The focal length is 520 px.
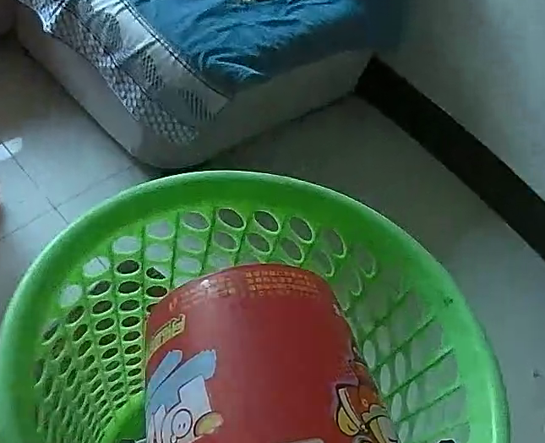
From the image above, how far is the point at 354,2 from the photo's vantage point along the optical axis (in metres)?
1.199

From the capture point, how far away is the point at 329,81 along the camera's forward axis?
1.324m

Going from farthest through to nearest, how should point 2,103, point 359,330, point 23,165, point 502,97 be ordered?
point 502,97
point 2,103
point 23,165
point 359,330

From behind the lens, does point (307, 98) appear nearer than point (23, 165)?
No

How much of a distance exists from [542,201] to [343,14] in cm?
72.8

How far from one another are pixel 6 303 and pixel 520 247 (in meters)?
1.299

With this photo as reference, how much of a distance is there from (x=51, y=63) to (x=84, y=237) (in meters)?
1.121

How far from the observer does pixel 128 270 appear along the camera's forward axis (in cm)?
29.8

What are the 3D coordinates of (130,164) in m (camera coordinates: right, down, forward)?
(-0.316, -0.135, 1.140)

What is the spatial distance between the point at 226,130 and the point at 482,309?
0.727 metres

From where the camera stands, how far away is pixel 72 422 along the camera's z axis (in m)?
0.250

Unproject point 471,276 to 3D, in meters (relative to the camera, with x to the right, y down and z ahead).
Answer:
(0.498, 0.124, 1.232)

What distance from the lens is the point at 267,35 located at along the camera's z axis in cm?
99.9

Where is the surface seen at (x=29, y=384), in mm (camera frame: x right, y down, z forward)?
(-113, 71, 213)

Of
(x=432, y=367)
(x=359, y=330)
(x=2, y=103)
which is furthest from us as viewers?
(x=2, y=103)

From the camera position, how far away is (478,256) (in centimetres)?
128.7

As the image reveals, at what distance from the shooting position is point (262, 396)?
0.379ft

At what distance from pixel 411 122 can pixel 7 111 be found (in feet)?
3.643

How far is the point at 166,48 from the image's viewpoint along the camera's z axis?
91.9 centimetres

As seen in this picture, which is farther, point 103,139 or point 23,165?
point 103,139

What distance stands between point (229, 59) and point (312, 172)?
0.441 m

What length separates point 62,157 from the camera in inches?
43.56

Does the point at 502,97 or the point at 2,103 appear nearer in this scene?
the point at 2,103
